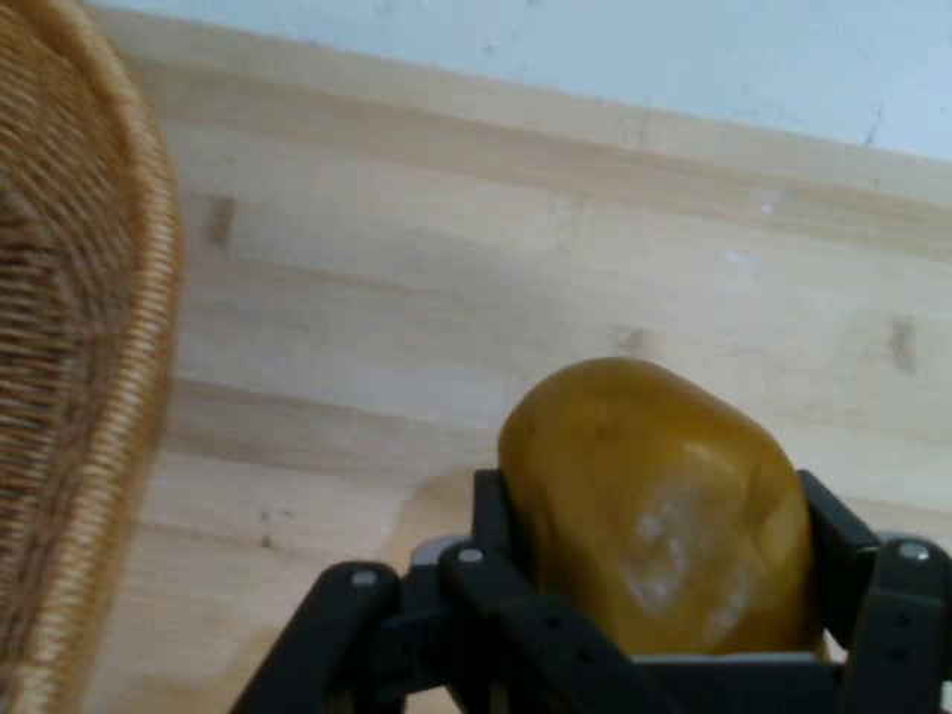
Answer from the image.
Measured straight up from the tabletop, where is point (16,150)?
0.7 in
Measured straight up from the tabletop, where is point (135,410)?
2.9 in
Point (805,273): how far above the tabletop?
0.0 in
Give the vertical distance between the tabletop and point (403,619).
6.1 in
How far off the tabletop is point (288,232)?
0.0 in
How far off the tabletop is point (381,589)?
6.1 in
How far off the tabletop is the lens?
11.4 in
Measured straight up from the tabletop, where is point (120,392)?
3.0 in
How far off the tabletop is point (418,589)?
5.8 in
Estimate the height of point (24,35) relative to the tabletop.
2.2 in
